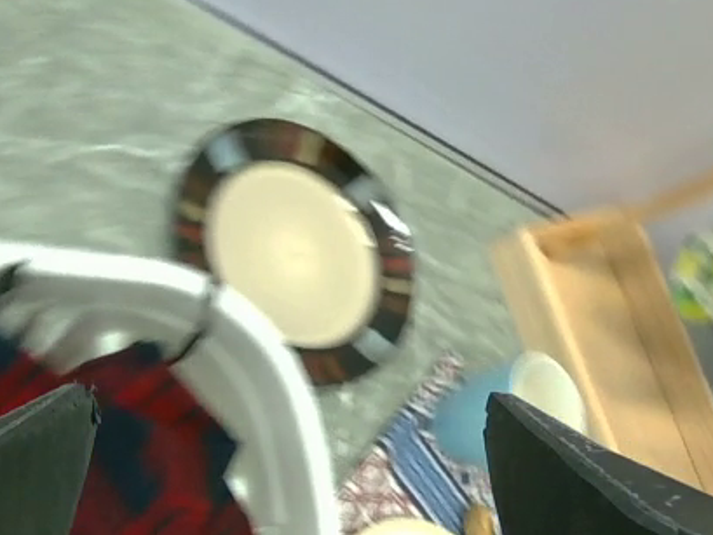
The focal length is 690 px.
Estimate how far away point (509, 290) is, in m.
0.694
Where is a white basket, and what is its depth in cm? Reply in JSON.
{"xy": [82, 305], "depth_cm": 31.2}
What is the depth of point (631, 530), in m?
0.080
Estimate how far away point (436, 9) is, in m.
0.577
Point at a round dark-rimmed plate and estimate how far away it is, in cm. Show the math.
Pixel: (279, 213)
Opposite edges: (200, 148), (401, 331)
Size in pixels = √((401 − 200)² + (331 − 148)²) = 272 px
Real size ≈ 22.1 cm
Distance = focal length × real size / size in pixels = 690 × 22.1 / 272 = 56.1 cm
